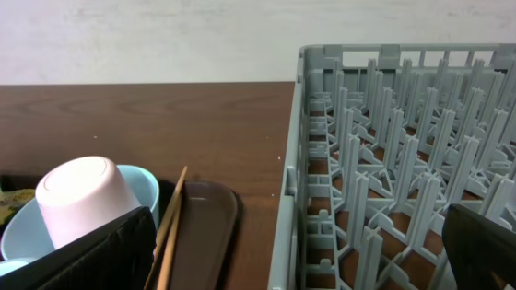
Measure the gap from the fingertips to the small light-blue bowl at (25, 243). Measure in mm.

284 mm

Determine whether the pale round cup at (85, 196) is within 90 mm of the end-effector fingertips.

no

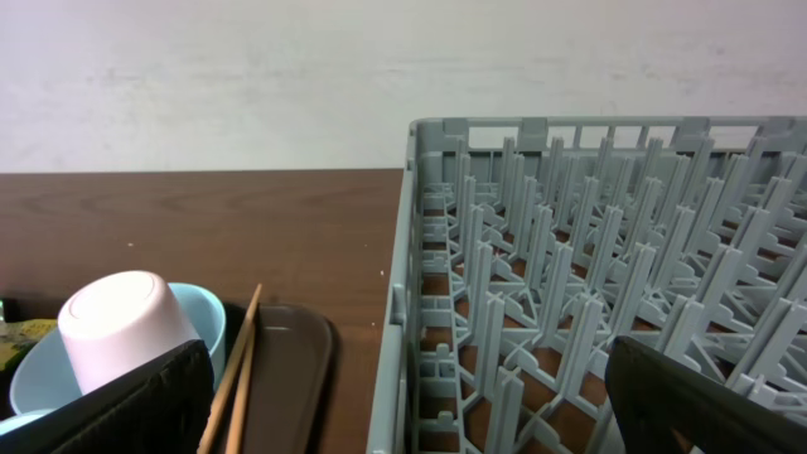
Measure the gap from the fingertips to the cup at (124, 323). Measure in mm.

206 mm

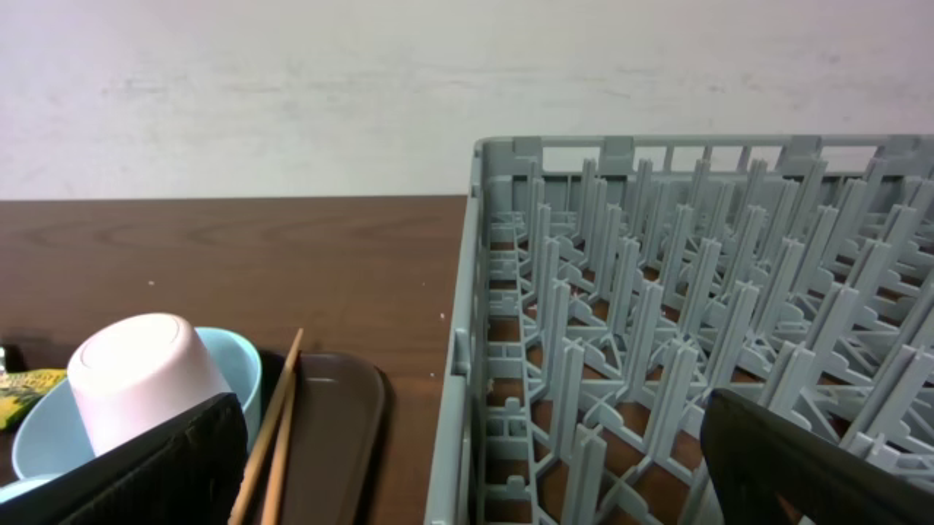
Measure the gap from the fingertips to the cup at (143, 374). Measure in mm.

206 mm

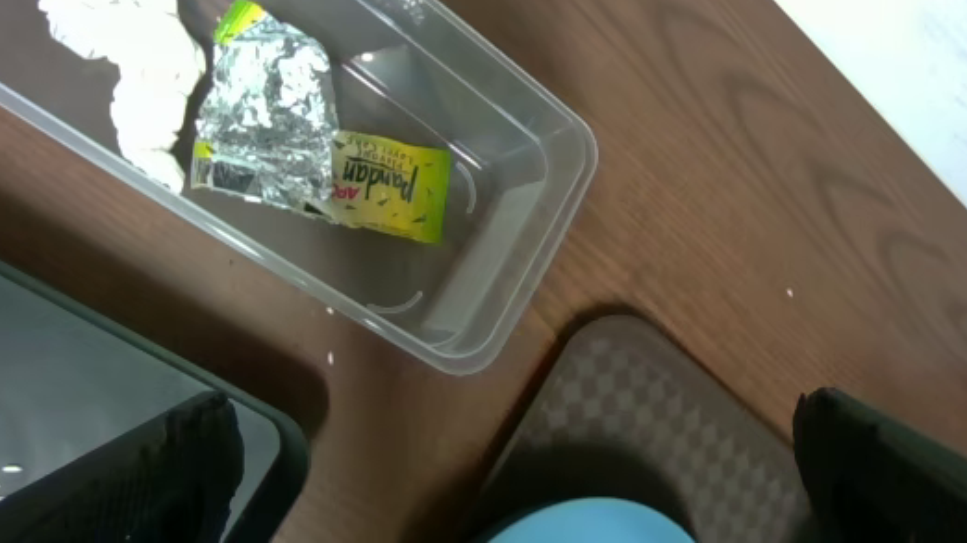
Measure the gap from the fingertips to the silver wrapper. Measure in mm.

242 mm

